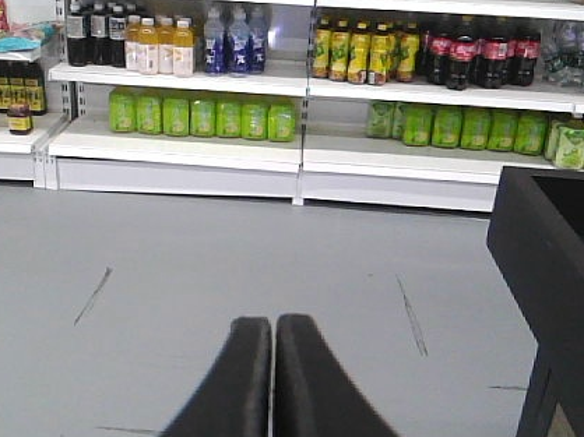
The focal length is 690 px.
### Can you see whether point (485, 32) or point (306, 412) is farther from the camera?
I'd go with point (485, 32).

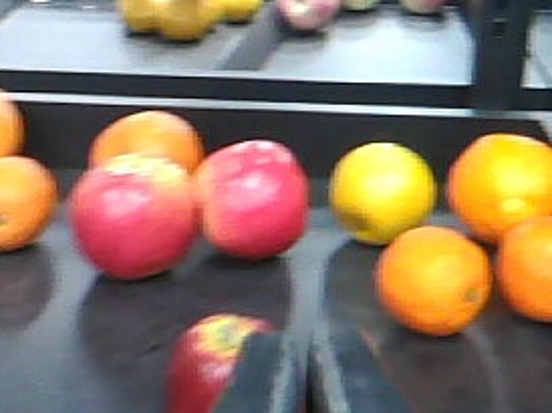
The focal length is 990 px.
### Can you see whether point (490, 117) or point (77, 57) is farther from the camera?
I'd go with point (77, 57).

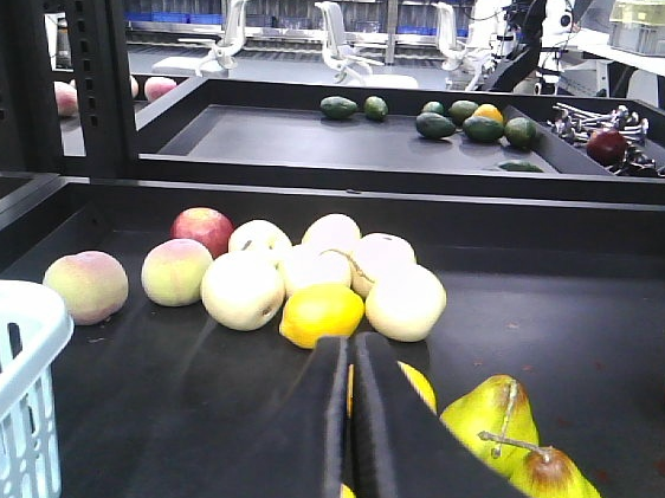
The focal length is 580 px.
### Can you see whether point (641, 21) or point (49, 250) is farther from the camera?
I'd go with point (641, 21).

